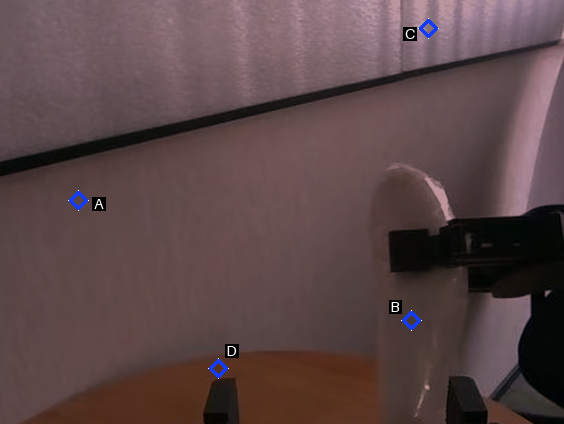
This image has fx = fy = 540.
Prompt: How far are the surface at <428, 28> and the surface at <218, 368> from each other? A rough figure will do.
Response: 600 millimeters

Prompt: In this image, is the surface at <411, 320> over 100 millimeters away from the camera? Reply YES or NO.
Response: YES

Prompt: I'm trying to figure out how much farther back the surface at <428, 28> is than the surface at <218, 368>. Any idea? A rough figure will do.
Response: 270 millimeters

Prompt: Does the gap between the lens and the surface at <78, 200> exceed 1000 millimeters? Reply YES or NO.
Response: NO

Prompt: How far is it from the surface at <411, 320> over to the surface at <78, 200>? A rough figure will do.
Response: 378 millimeters

